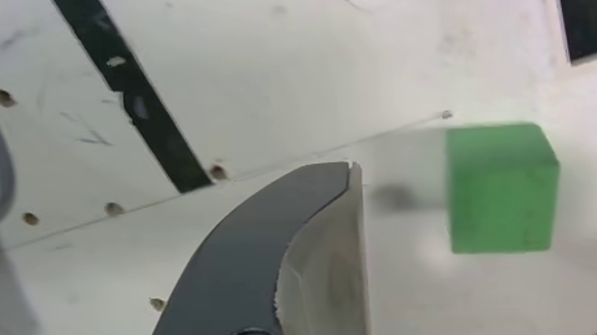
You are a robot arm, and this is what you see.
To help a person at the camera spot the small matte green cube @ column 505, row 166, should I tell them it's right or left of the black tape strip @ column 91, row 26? right
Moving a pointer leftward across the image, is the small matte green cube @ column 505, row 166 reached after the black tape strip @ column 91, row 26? no
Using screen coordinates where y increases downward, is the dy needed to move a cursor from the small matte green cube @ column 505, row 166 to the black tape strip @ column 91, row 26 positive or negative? negative
